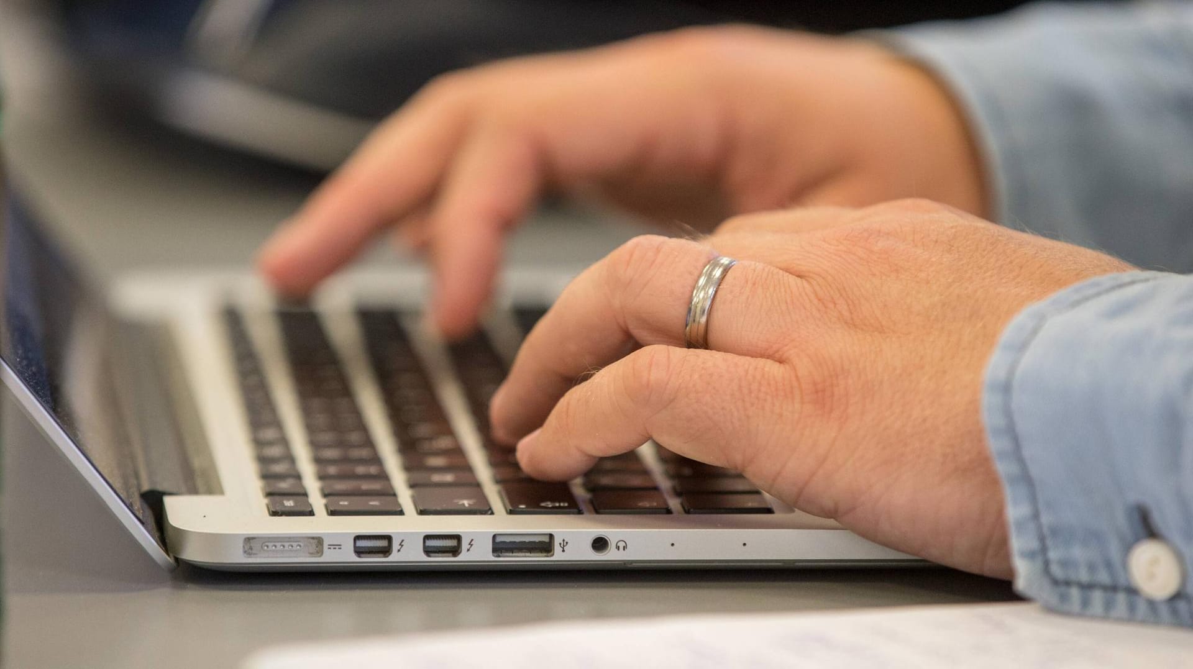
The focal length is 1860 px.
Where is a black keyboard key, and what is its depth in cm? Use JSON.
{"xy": [726, 504], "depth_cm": 39.2}
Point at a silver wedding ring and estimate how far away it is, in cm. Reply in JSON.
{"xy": [704, 300], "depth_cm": 39.5}
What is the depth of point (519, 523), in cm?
37.9
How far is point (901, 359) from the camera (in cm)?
37.2
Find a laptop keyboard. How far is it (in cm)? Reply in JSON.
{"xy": [437, 438], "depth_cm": 44.1}
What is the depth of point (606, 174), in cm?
60.5
